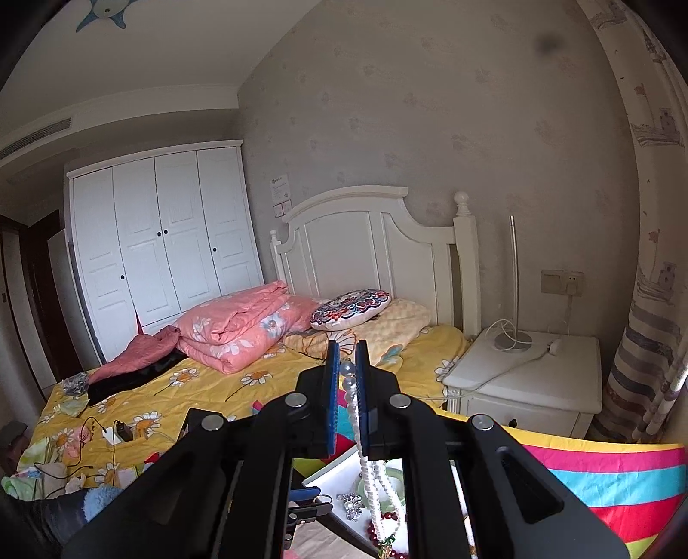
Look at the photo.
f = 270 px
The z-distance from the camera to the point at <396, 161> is 44 inches.
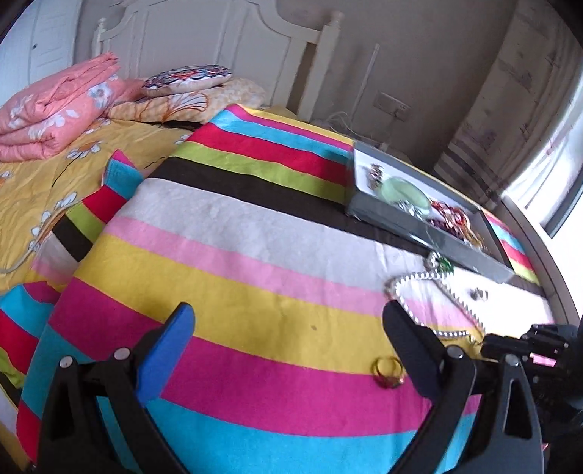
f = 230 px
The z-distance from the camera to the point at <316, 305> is 6 inches.
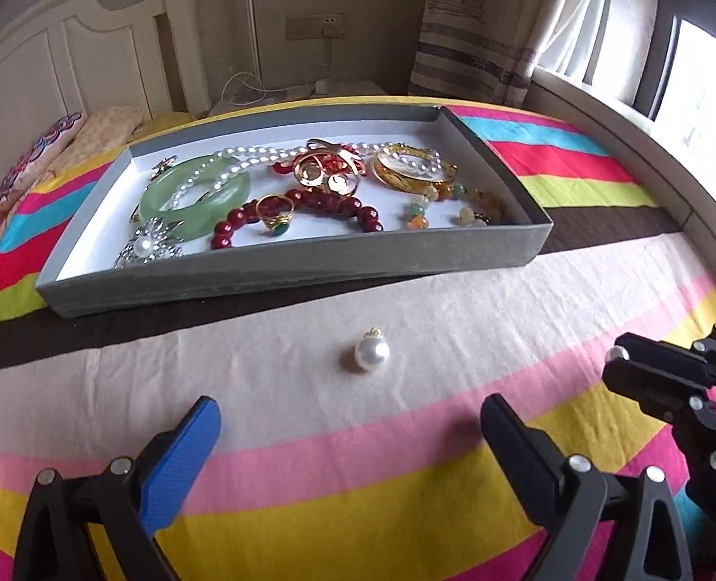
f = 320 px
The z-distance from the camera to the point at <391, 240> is 5 inches.
